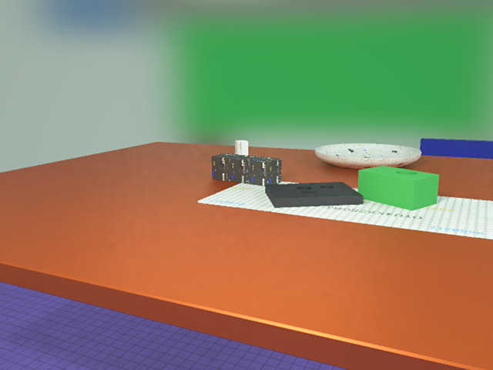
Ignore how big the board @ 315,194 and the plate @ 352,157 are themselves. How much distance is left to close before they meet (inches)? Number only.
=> 8
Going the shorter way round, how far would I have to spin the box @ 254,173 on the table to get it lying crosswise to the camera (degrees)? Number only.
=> 36
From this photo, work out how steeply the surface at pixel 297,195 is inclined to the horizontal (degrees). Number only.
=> 2
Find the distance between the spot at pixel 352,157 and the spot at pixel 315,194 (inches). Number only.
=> 13
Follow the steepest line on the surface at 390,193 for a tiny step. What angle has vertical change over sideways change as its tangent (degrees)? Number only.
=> 90
